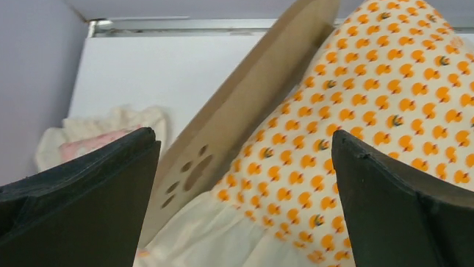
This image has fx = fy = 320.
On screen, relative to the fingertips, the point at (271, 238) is lower.
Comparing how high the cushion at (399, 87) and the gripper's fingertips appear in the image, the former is higher.
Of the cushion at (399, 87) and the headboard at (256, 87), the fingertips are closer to the headboard.
